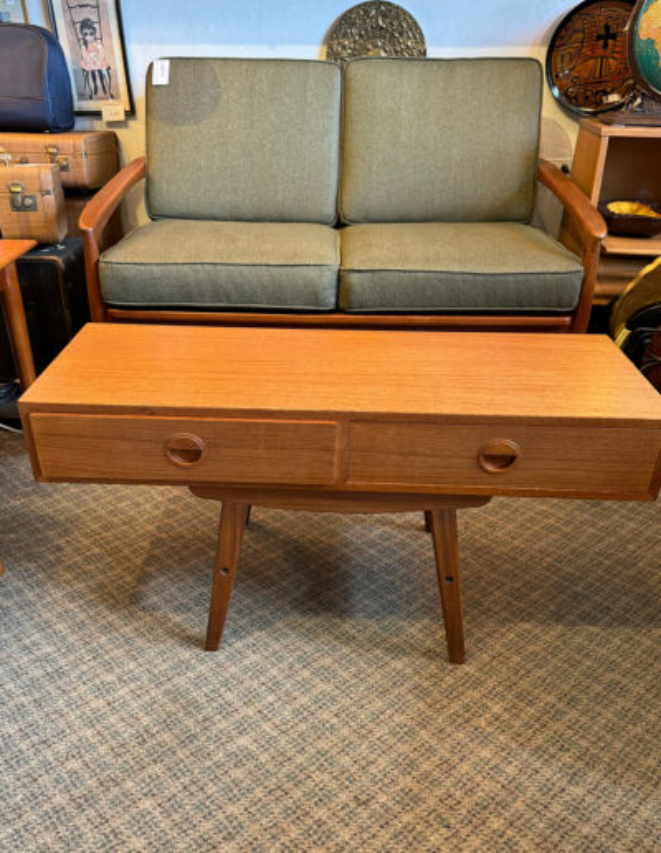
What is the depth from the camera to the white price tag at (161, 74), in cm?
204.1
